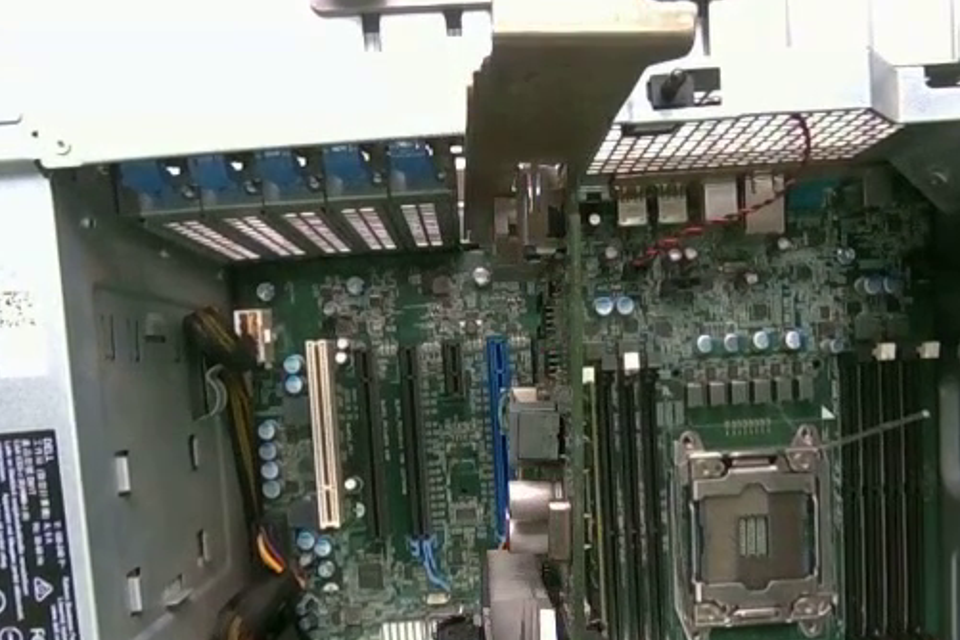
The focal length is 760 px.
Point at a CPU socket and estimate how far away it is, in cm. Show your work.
Position in the image: (750, 510)
Edges: (747, 451), (756, 624)
Size in pixels = √((756 - 747)² + (624 - 451)²) = 173 px
Actual size ≈ 8.2 cm
Depth = focal length · actual size / size in pixels = 760 · 8.2 / 173 = 36.0 cm
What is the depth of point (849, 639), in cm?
35.8
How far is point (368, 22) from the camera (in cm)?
36.0
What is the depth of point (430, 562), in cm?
35.5
